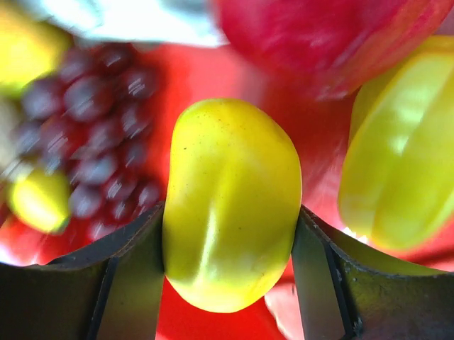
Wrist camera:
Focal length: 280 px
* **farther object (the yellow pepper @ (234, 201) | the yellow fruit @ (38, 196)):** The yellow fruit.
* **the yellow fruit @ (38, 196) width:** 4.1 centimetres.
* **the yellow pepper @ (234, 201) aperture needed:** 5.5 centimetres.
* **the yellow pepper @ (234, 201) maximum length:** 9.1 centimetres.
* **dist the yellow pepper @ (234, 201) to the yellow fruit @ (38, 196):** 14.2 centimetres.
